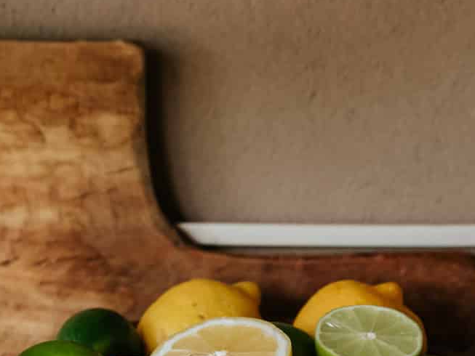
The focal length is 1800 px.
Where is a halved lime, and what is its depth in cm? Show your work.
Pixel: (367, 344)
Opposite edges: (315, 343), (422, 346)
Size in the image = sqrt((422 - 315)^2 + (346 - 343)^2) = 107 px
Physical size ≈ 5.4 cm
Distance from the camera = focal length * physical size / size in the image = 1800 * 5.4 / 107 = 90.8 cm
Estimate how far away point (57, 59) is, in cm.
100.7
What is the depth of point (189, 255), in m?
1.03
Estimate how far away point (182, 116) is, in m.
1.04
